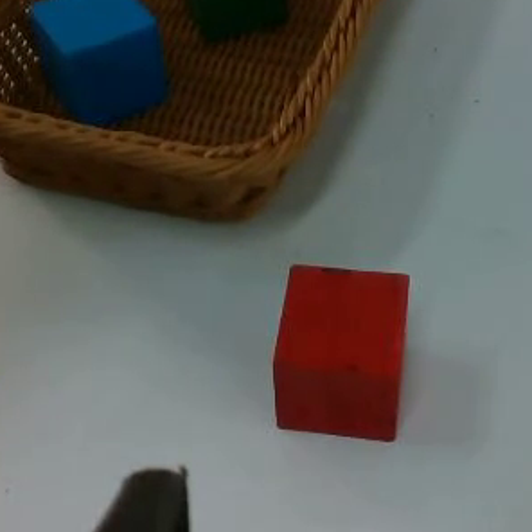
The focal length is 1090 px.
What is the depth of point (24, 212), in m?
0.55
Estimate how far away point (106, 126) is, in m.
0.57
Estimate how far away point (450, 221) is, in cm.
52.4
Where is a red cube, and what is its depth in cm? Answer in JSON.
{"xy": [344, 349], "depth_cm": 42.1}
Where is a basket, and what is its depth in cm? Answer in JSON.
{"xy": [126, 168], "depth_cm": 50.3}
